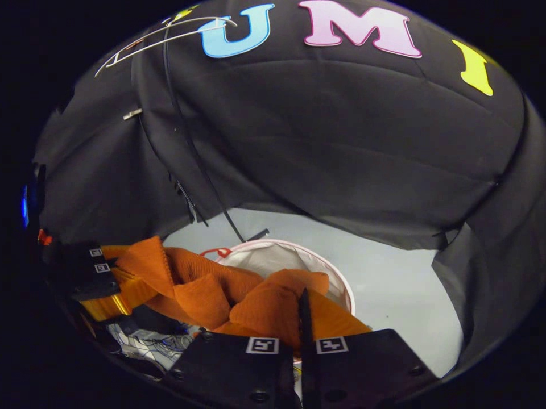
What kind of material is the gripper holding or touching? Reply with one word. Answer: Fabric
Which of pixel (x=266, y=165) and pixel (x=255, y=217) is the camera farther from? Answer: Farther: pixel (x=255, y=217)
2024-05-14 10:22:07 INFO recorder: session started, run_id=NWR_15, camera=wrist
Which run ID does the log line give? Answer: The run ID in the log line is NWR_15.
Tell me which of the bare pale floor @ (x=401, y=278) and pixel (x=264, y=313) sits nearer to the lens. Answer: Looks like pixel (x=264, y=313).
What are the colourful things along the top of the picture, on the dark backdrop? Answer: Cut-out letters
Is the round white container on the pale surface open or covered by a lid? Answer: Open, no lid
